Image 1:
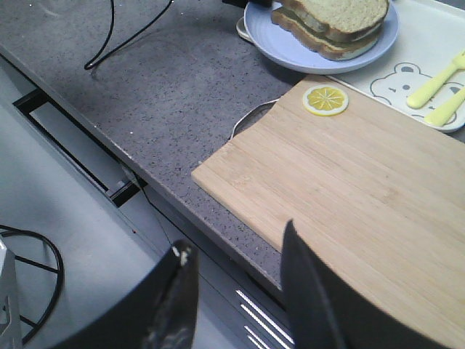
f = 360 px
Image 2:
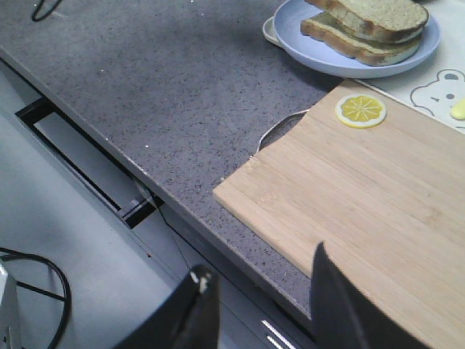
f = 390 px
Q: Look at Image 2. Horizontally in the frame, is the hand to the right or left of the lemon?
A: Left
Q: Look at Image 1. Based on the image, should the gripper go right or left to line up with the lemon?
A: Right
